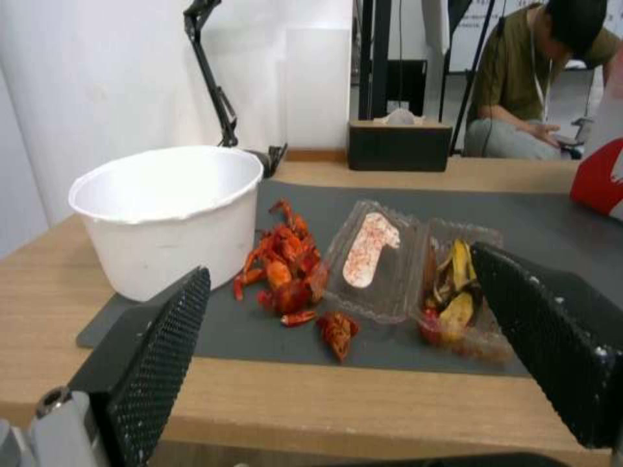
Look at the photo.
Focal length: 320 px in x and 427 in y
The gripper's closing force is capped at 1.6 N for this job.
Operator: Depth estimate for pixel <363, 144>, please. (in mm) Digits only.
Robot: 717
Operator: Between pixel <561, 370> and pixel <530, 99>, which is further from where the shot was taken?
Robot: pixel <530, 99>
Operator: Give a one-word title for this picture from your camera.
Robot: Leftovers
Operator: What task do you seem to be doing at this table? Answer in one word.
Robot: Cleaning
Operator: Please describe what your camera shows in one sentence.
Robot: Two dark textured gripper fingers frame a table where a white tub stands on a grey mat beside a pile of red crayfish-like shells and an open clear plastic container holding yellow and brown scraps, with a seated person in the background.
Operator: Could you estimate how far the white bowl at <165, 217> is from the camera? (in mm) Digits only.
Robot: 308
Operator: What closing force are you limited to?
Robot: My closing force is limited to 1.6 N.
